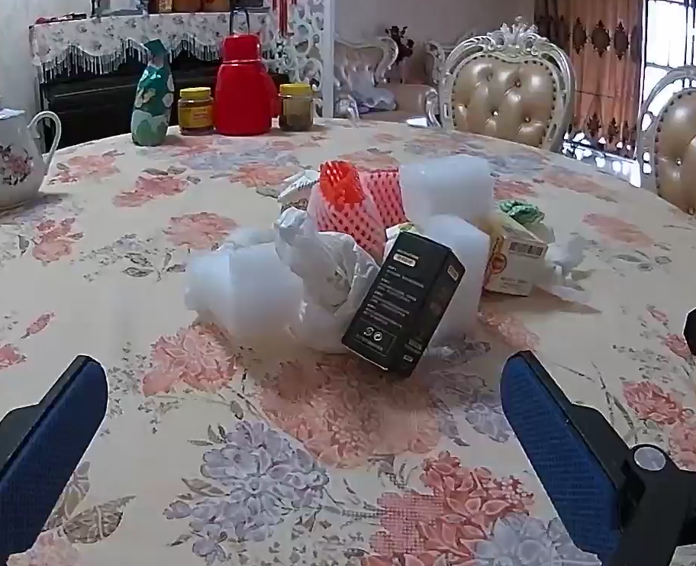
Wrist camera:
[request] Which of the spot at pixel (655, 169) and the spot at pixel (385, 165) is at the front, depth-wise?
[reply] spot at pixel (385, 165)
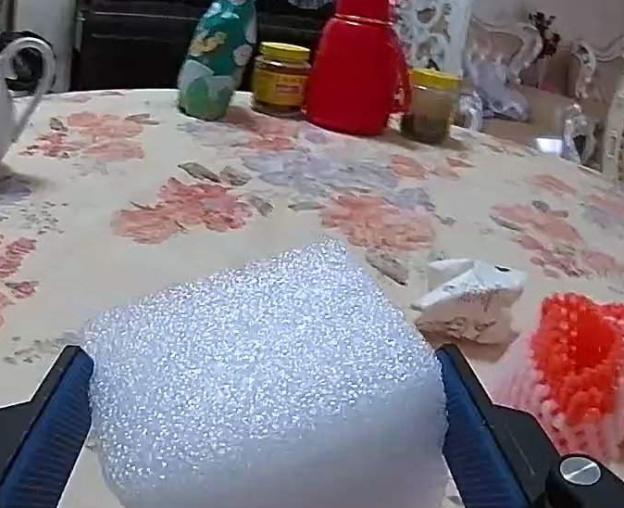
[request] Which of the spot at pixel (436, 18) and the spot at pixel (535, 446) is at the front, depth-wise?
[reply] spot at pixel (535, 446)
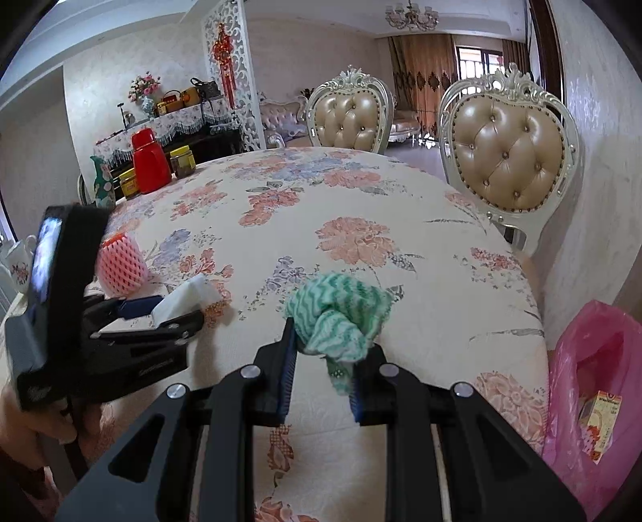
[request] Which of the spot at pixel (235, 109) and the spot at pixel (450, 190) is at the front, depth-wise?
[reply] spot at pixel (450, 190)
